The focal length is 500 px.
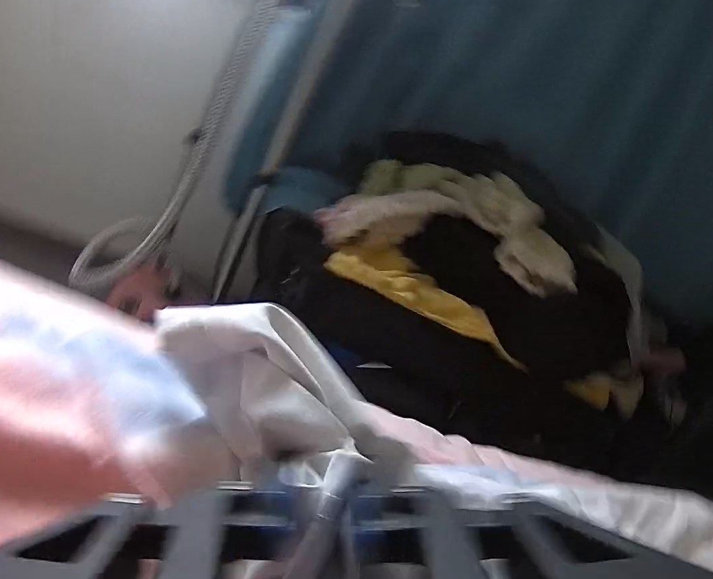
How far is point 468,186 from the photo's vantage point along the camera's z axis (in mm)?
1091

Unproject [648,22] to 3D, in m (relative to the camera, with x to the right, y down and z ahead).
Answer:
(0.790, -0.741, 1.053)

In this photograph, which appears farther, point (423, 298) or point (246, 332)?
point (423, 298)

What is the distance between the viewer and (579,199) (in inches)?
50.92

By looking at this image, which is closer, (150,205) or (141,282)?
(141,282)

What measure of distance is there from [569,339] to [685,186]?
2.733ft

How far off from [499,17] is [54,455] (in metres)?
1.252

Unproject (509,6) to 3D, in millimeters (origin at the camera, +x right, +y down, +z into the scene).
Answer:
(375, -694, 1048)

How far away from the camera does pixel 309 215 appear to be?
3.171 ft

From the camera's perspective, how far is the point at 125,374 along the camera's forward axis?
0.199 m

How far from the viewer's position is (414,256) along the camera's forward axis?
97.8cm

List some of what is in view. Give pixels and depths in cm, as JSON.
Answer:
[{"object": "cloth", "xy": [275, 387], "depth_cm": 16.4}]

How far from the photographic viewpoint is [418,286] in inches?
35.15

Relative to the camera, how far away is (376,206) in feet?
3.156

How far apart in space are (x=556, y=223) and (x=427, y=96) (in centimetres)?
43.5

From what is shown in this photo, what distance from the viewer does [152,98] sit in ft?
3.687

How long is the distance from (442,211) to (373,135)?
1.101ft

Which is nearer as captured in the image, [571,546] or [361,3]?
[571,546]
